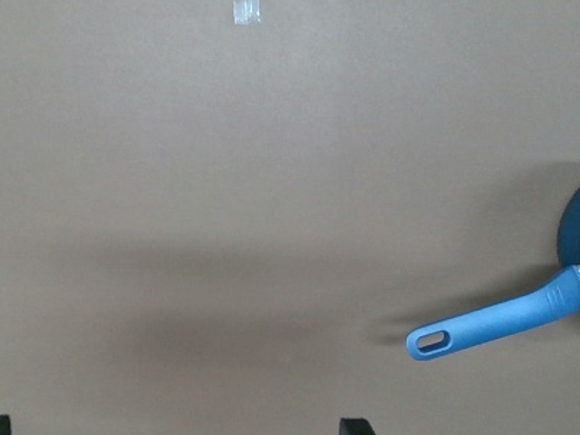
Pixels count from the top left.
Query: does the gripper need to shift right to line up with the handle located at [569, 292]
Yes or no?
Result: yes
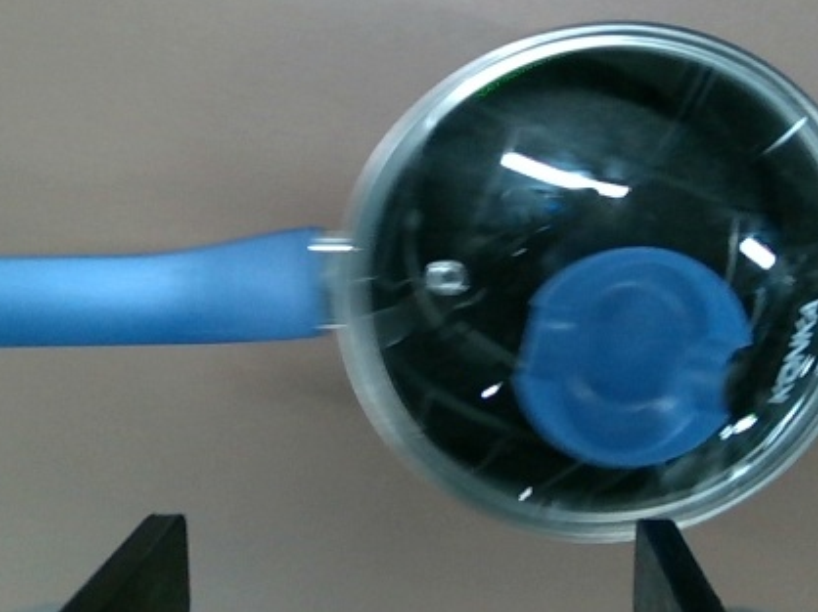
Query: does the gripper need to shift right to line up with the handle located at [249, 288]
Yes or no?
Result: no
